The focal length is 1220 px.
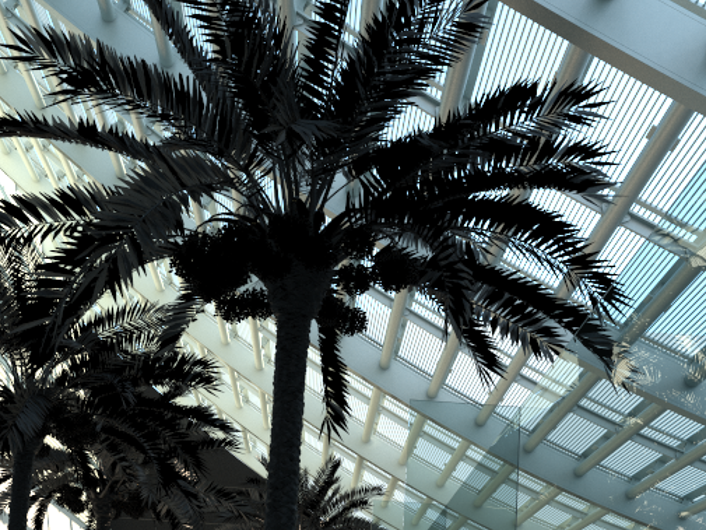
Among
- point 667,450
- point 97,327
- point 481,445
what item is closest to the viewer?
point 667,450

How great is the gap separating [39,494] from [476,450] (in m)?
14.0

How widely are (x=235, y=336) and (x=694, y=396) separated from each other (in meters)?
25.2

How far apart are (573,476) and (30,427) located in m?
9.65

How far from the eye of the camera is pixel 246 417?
33.1m

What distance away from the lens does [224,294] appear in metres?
9.14

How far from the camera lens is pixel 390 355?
66.7ft

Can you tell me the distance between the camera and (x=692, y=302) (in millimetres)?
3083

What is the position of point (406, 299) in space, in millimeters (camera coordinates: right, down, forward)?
(759, 516, 17632)

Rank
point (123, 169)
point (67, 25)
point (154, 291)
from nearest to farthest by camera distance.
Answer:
point (67, 25) < point (123, 169) < point (154, 291)

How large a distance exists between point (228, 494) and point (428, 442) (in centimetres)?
1564

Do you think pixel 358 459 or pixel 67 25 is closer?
pixel 67 25

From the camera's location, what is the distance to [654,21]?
9.51 metres

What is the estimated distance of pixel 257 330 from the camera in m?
24.5

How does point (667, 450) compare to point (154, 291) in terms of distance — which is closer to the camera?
point (667, 450)

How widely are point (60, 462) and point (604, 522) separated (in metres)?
16.3

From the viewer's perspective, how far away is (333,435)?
26.8 m

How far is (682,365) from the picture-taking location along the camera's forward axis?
122 inches

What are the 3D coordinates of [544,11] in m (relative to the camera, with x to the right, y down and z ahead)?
(1.42, -1.83, 9.56)

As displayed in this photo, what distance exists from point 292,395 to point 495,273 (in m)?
1.75

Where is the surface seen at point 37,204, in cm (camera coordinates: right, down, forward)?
(-237, -43, 939)

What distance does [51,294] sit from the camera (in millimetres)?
8079

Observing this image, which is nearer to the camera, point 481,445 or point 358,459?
point 481,445
